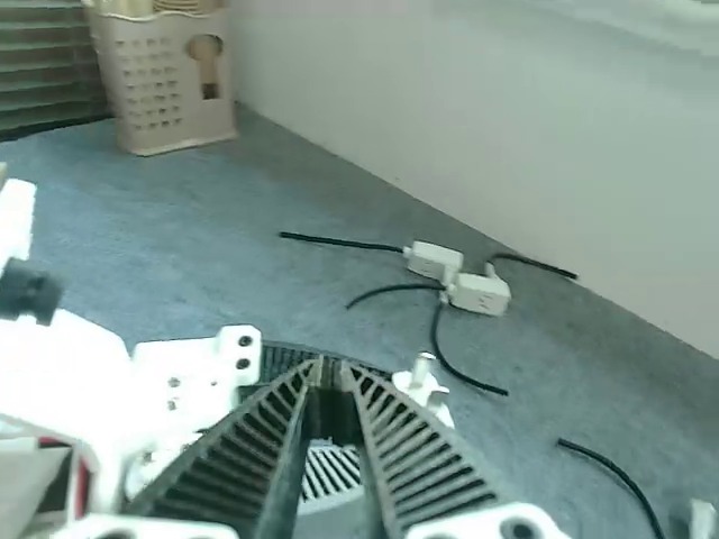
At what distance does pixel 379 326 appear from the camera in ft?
1.567

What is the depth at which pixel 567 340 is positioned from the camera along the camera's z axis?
494 mm

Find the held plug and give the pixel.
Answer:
(421, 382)

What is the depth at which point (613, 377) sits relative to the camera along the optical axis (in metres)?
0.467

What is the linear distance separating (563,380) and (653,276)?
15.8 cm

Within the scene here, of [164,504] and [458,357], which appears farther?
[458,357]

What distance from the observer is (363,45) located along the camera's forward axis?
25.65 inches

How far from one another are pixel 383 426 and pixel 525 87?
1.658 feet

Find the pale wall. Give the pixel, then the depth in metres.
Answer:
(506, 125), 0.562 metres

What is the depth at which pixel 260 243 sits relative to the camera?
552 mm

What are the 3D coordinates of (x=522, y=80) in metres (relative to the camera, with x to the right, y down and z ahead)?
(0.155, -0.198, 0.528)

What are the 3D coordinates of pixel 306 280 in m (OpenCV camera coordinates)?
(-0.068, 0.009, 0.515)

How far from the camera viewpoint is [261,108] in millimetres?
853

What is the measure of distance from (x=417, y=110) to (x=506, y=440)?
0.412 m

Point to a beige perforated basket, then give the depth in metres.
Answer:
(169, 79), 0.646 metres

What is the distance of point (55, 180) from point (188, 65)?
0.708ft

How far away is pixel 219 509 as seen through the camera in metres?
0.081

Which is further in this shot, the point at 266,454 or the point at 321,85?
the point at 321,85

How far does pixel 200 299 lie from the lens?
475 millimetres
